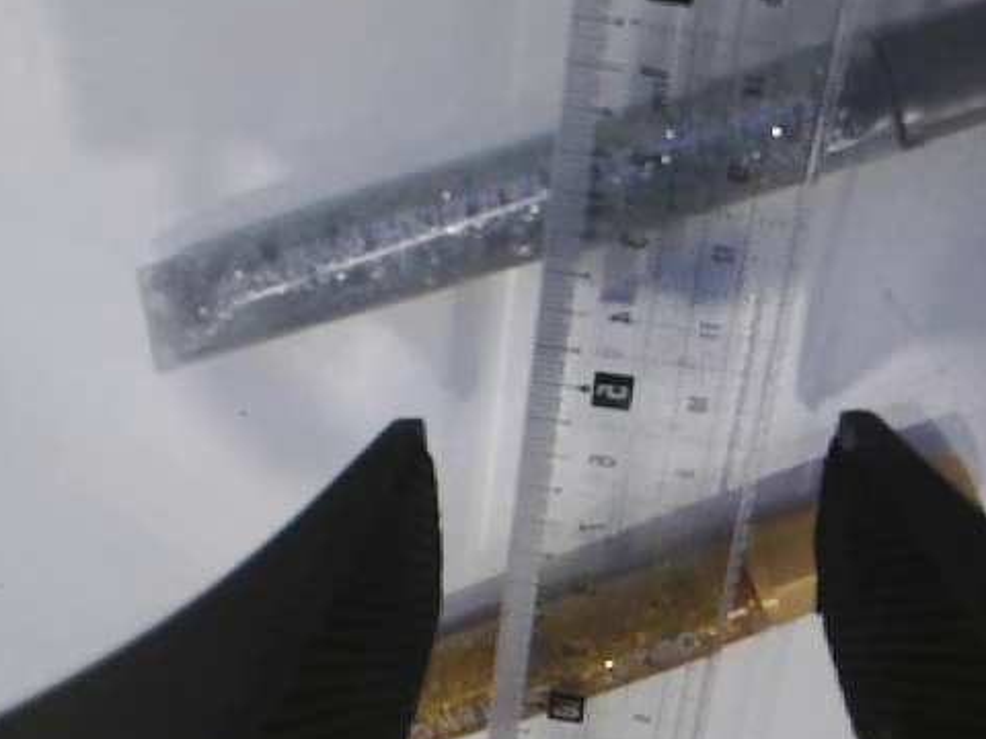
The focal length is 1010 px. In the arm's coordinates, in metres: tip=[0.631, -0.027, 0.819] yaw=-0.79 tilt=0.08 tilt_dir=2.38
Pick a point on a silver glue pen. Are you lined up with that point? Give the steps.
Silver glue pen: at (629, 187)
Where the gripper would land: (626, 415)
Offset right in the picture ≈ 0.000 m
Offset up in the picture ≈ 0.030 m
Picture right, in the arm's axes = (cos(yaw), sin(yaw)) = (cos(-0.79), sin(-0.79)) = (0.704, -0.710)
Picture up, in the arm's axes = (-sin(yaw), cos(yaw)) = (0.710, 0.704)
Move = offset right × picture right + offset up × picture up = 0.000 × (0.704, -0.710) + 0.030 × (0.710, 0.704) = (0.021, 0.021) m
Target = tip + move = (0.631, -0.027) + (0.021, 0.021) = (0.652, -0.006) m
Length of the move = √(0.021² + 0.021²) = 0.030 m
Lined up (within 0.02 m)? 0.030 ≥ 0.02, so no
